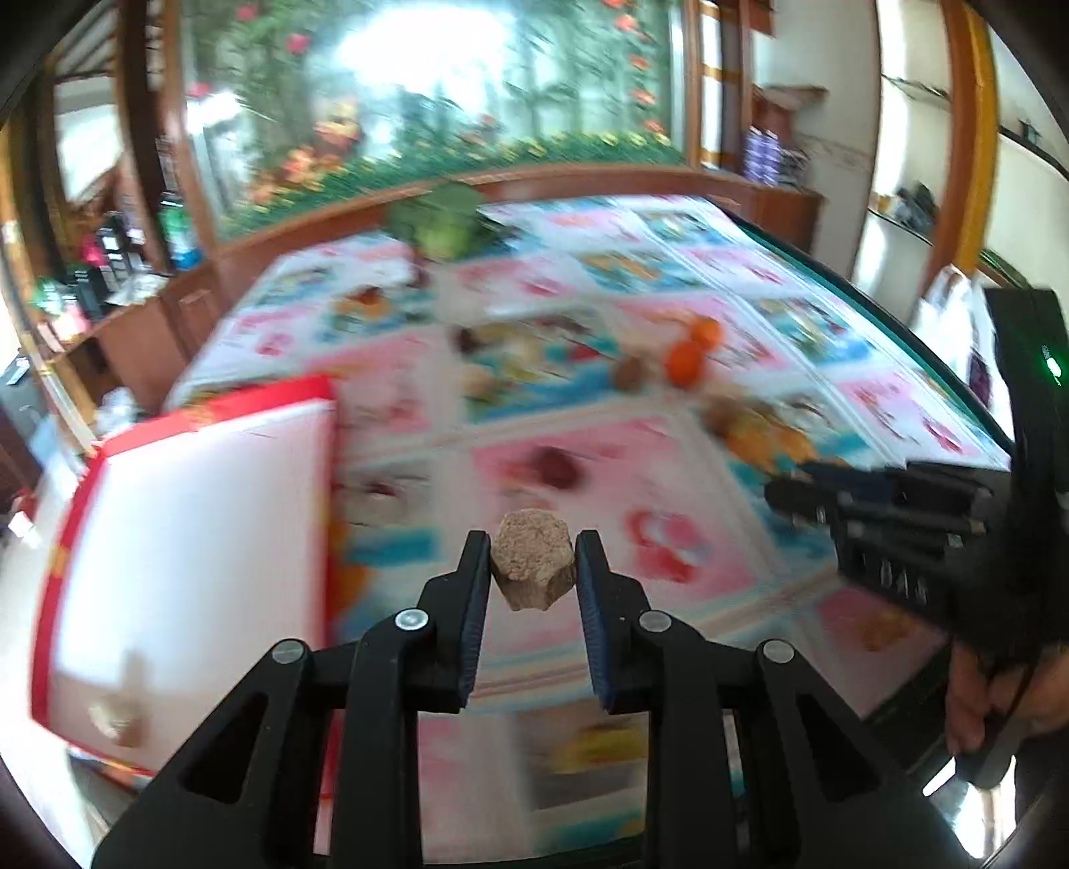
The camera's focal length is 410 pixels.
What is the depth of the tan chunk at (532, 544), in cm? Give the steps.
True span ≈ 2.9 cm
Edge pixels: (531, 508), (534, 607)
Apparent span = √((534 - 531)² + (607 - 508)²) = 99 px
Distance = focal length × true span / apparent span = 410 × 2.9 / 99 = 12.0 cm
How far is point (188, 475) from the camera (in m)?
0.224
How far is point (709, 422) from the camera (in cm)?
24.5
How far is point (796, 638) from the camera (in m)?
0.141
